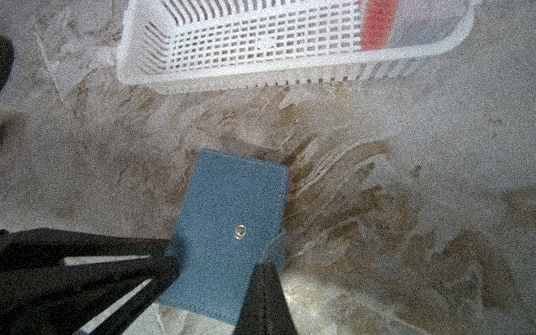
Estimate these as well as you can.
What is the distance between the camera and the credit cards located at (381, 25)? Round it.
The camera is separated from the credit cards located at (381, 25) by 13 centimetres.

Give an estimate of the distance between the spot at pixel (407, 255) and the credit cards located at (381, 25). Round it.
The distance separating the spot at pixel (407, 255) and the credit cards located at (381, 25) is roughly 15 centimetres.

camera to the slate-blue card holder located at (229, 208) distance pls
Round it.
From the viewpoint of this photo, the slate-blue card holder located at (229, 208) is 14 centimetres away.

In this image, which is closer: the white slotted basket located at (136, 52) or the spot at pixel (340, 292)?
Between the white slotted basket located at (136, 52) and the spot at pixel (340, 292), the lens is nearest to the spot at pixel (340, 292).

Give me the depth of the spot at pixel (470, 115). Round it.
Seen from the camera, the spot at pixel (470, 115) lies at a depth of 14 centimetres.

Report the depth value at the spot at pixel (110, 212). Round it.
Measured from the camera, the spot at pixel (110, 212) is 21 centimetres away.

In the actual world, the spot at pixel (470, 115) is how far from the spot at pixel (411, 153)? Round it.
The Euclidean distance from the spot at pixel (470, 115) to the spot at pixel (411, 153) measures 4 centimetres.

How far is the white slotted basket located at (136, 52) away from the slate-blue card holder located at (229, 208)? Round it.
distance from the white slotted basket located at (136, 52) to the slate-blue card holder located at (229, 208) is roughly 18 centimetres

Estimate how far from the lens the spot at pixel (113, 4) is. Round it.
The depth of the spot at pixel (113, 4) is 26 centimetres.

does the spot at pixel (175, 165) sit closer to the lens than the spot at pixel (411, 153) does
Nope

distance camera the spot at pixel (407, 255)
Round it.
The distance from the camera to the spot at pixel (407, 255) is 14 centimetres.

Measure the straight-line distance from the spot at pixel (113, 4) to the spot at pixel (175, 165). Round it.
Measured point to point, the spot at pixel (113, 4) and the spot at pixel (175, 165) are 25 centimetres apart.

